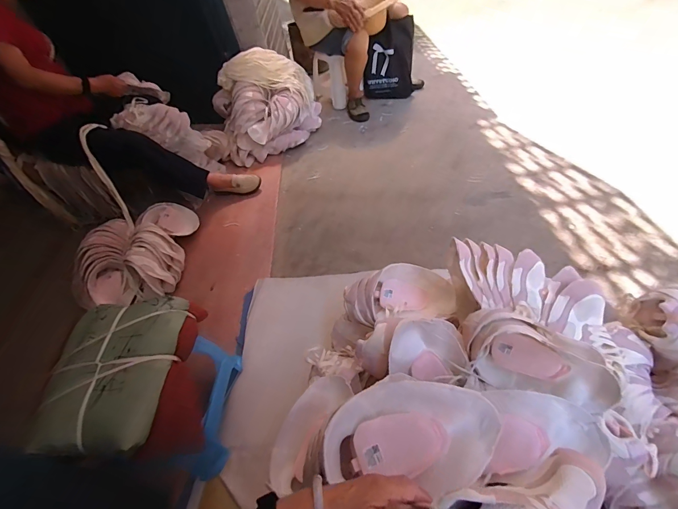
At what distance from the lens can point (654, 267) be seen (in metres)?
1.097

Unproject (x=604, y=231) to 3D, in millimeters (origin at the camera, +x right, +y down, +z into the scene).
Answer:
(954, -83, 1223)

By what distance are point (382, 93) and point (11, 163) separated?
74.28 inches

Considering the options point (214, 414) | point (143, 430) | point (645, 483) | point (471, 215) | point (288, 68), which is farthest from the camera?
point (288, 68)

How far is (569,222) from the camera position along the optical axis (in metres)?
1.276

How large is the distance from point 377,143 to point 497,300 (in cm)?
129.6

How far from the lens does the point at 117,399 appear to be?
62.4cm

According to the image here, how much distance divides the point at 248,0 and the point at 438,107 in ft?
3.781

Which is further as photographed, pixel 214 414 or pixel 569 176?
pixel 569 176

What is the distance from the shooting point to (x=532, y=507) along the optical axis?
1.144 ft

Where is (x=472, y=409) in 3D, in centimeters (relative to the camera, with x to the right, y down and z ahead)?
(18.4, 21.2, 46.8)

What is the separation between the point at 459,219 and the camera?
1.268m

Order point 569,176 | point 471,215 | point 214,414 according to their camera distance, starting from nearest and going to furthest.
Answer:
point 214,414 → point 471,215 → point 569,176

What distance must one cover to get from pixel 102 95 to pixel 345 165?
3.444 feet

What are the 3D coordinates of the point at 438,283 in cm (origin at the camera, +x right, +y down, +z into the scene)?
(25.2, 7.3, 86.5)

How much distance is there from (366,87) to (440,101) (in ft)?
1.517

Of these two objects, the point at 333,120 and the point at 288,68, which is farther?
the point at 333,120

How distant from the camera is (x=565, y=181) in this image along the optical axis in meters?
1.432

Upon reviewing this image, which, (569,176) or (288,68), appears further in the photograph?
(288,68)

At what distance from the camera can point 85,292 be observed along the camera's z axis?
1.273m

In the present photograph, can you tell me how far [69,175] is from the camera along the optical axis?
1470mm

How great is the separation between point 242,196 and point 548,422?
143.2 cm

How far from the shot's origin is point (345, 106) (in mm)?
2126
